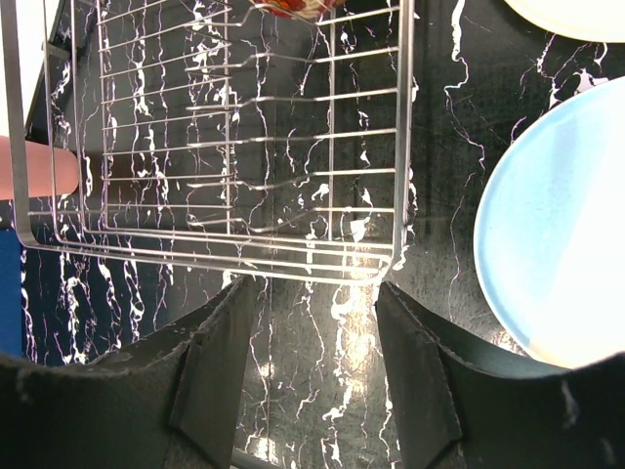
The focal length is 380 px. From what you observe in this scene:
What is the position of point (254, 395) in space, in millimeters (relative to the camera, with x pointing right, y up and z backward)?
(-66, -166, -405)

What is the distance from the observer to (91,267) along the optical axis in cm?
52.2

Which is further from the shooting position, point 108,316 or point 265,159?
point 108,316

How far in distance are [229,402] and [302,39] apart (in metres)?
0.327

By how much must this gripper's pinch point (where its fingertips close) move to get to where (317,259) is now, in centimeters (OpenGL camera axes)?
(0.3, 0.0, -20.6)

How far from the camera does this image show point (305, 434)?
0.379 meters

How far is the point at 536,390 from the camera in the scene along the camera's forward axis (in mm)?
43

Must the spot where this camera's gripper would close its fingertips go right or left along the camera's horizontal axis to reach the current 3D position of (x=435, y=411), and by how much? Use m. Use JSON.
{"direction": "right", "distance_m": 0.025}

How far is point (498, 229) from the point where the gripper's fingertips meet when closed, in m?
0.185

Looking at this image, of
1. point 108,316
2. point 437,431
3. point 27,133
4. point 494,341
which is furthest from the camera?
point 27,133

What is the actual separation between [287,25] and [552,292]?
31.5 centimetres

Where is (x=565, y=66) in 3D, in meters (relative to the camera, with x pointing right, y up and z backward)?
(0.168, 0.116, -0.255)

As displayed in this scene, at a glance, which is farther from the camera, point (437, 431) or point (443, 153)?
point (443, 153)

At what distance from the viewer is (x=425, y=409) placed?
83 mm

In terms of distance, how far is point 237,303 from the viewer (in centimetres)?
12.4

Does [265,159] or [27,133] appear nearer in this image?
[265,159]

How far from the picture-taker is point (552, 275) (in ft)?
0.862

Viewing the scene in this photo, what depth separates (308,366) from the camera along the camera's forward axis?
0.371m

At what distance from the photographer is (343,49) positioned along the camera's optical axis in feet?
1.076

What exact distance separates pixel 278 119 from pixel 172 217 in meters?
0.176

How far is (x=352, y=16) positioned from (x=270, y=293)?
0.861ft

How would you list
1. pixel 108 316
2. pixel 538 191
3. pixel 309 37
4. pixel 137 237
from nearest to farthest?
pixel 538 191 < pixel 309 37 < pixel 137 237 < pixel 108 316

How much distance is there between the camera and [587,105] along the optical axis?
0.244m

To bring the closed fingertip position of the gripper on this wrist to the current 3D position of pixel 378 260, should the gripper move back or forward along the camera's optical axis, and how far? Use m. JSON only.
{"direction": "forward", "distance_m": 0.179}

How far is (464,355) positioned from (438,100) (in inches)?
10.35

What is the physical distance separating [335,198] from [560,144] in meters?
0.173

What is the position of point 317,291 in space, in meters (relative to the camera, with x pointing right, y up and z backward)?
(0.001, -0.049, -0.359)
